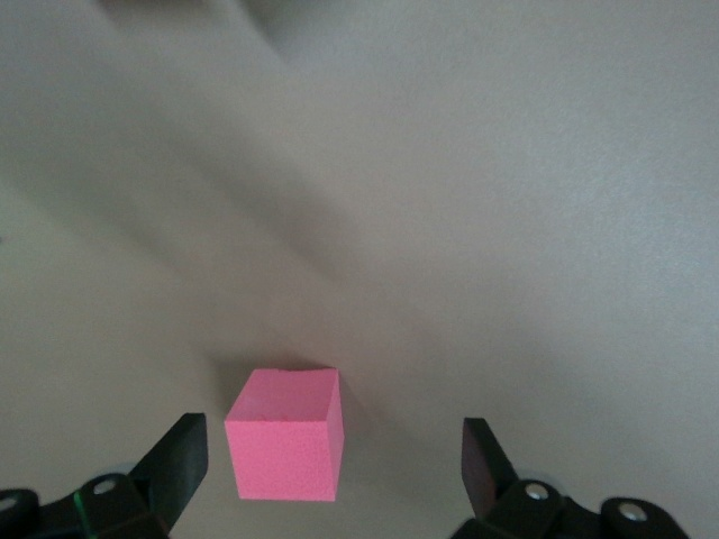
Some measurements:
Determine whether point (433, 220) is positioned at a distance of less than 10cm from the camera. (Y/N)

N

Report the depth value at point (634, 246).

Estimated at 25.5cm.

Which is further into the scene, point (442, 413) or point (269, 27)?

Point (442, 413) is further away.

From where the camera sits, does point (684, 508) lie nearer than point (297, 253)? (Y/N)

N

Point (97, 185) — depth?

Maybe 26.5cm.

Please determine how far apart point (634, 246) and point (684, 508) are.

Looks like 21.6cm.

